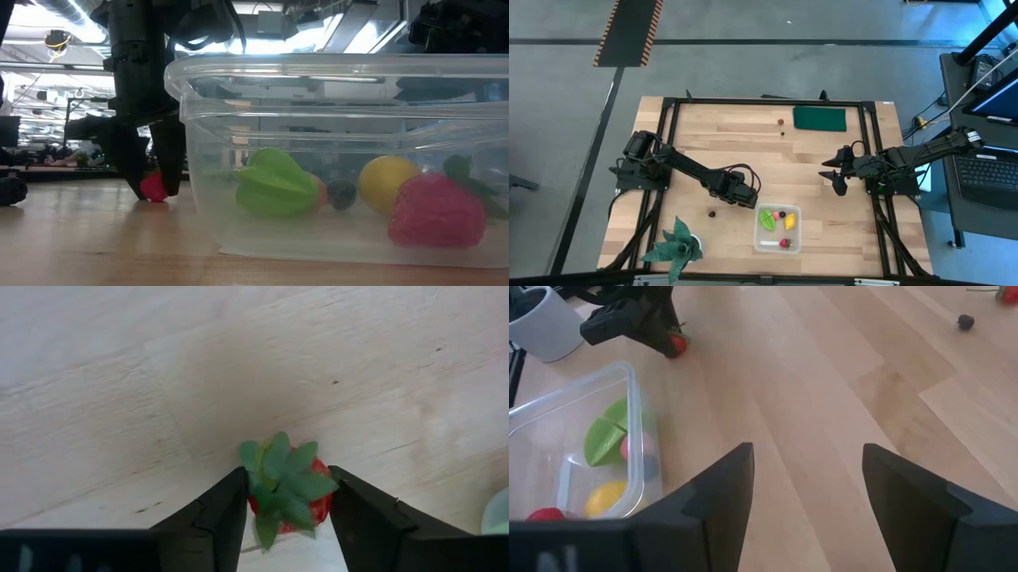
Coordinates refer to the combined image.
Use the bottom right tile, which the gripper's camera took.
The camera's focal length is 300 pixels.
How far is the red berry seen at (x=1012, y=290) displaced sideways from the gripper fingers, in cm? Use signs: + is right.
+22
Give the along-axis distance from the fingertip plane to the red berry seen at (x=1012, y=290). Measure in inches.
9
